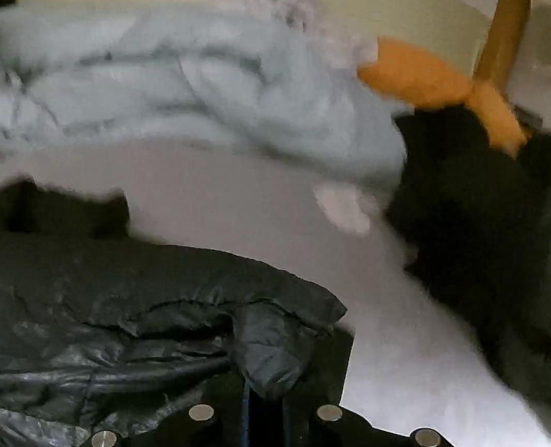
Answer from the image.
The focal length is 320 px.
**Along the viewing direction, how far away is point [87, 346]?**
127 mm.

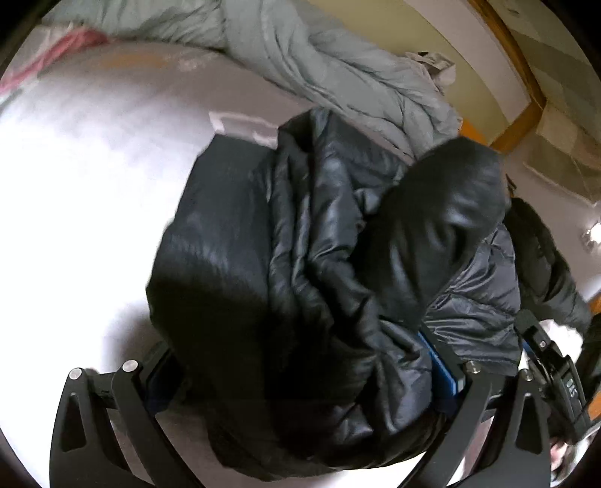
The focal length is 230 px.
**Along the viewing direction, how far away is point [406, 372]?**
68 mm.

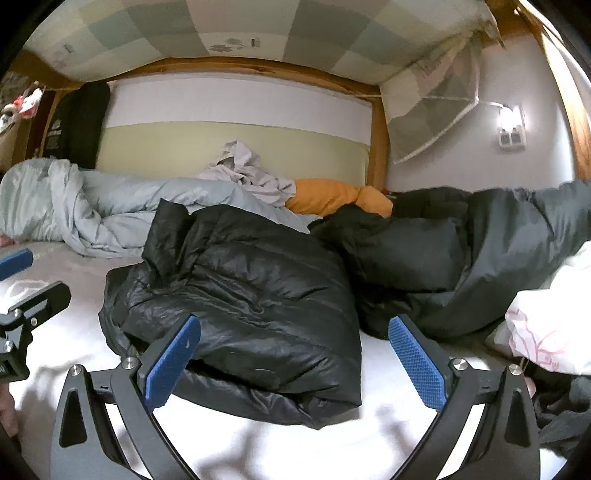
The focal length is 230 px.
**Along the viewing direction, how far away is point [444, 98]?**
522 mm.

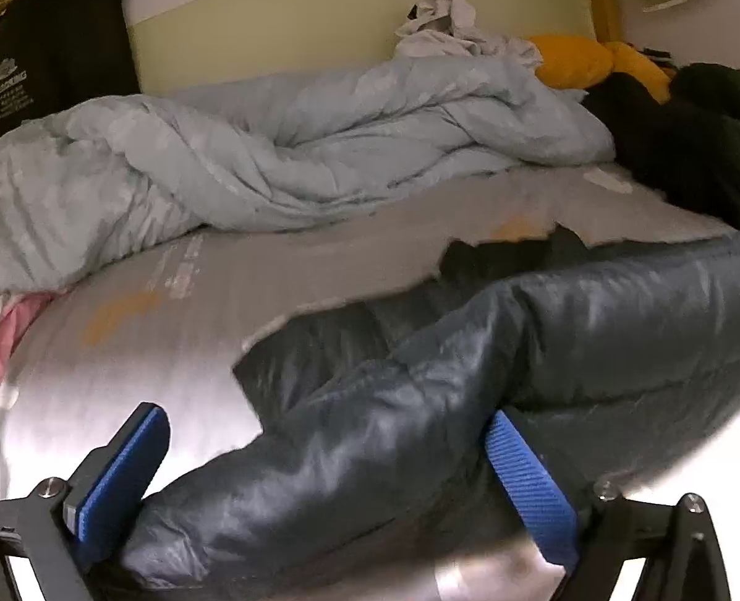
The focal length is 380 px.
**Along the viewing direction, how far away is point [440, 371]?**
107 mm.

